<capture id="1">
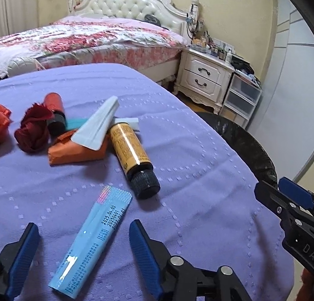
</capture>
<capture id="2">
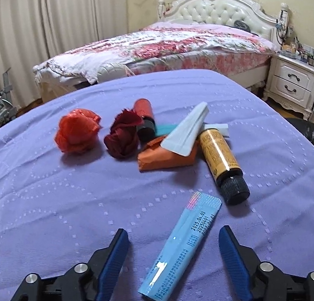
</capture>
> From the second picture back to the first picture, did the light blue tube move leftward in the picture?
yes
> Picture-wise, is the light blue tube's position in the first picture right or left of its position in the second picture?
left
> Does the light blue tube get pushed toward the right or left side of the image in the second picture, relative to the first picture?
right
